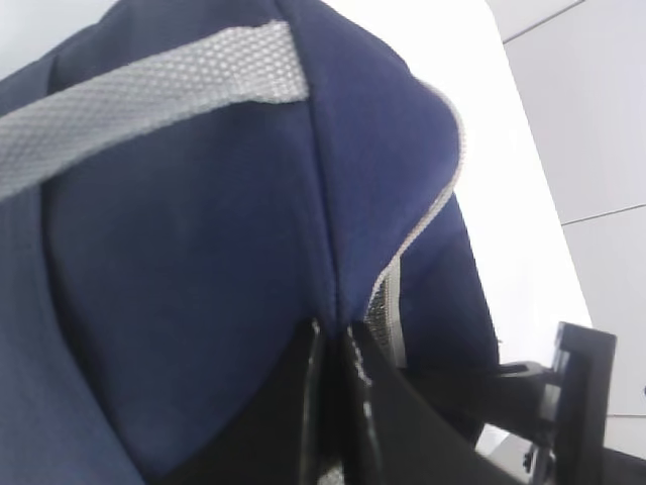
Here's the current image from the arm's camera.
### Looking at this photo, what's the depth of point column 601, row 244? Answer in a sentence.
Point column 601, row 244 sits about 862 millimeters away.

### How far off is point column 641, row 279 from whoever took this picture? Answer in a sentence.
It's about 840 millimeters away.

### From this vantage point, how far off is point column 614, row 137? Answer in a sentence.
I'd say 795 millimeters.

